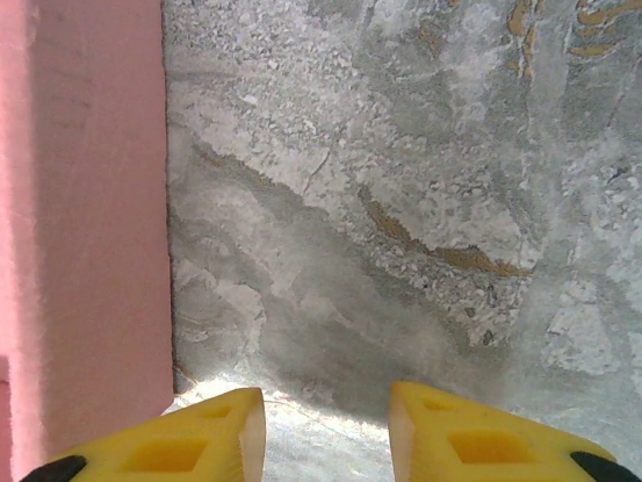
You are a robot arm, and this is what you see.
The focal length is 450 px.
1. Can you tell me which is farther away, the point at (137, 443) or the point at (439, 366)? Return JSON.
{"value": "point at (439, 366)"}
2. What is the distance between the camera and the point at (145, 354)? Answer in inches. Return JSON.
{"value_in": 4.1}
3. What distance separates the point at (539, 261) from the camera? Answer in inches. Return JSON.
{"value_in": 3.7}
